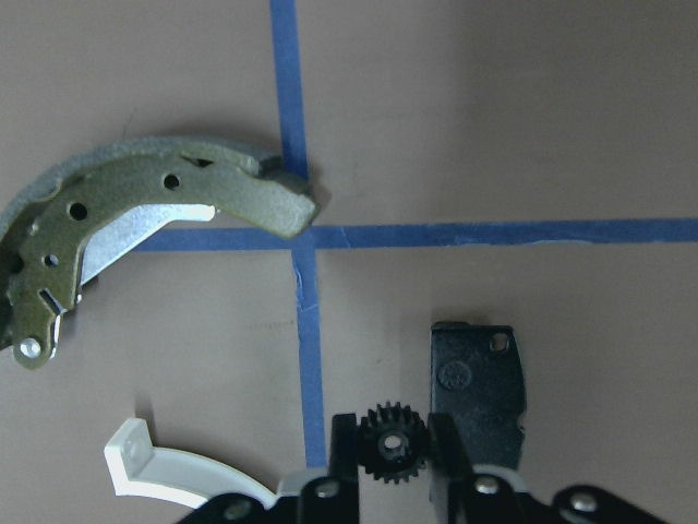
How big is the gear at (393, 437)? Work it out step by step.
True size: about 2.1 cm
Edge pixels: (393, 406), (393, 480)
Size in the image = 480 - 406 = 74 px
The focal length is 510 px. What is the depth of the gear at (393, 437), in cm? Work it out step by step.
Distance from the camera = focal length * true size / size in the image = 510 * 2.1 / 74 = 14.5 cm
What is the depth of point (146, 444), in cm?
24.2
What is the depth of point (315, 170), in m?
0.209
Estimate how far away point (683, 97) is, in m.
0.191
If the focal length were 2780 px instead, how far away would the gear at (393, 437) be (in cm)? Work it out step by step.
Distance from the camera = focal length * true size / size in the image = 2780 * 2.1 / 74 = 78.9 cm
